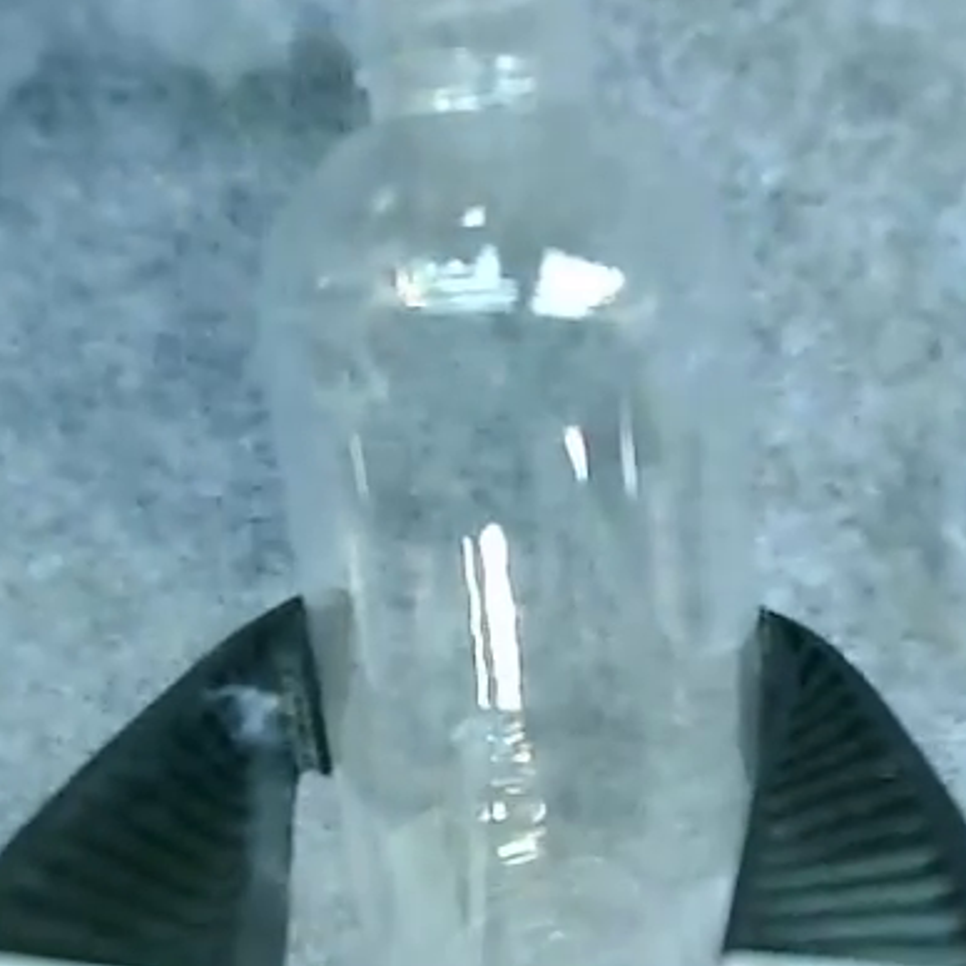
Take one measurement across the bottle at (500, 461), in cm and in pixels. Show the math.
Real size ≈ 5.0 cm
Endpoints: (284, 476), (748, 446)
Size in pixels = √((748 - 284)² + (476 - 446)²) = 465 px
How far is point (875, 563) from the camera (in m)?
0.126
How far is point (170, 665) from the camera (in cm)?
13.5
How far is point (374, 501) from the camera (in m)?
0.117
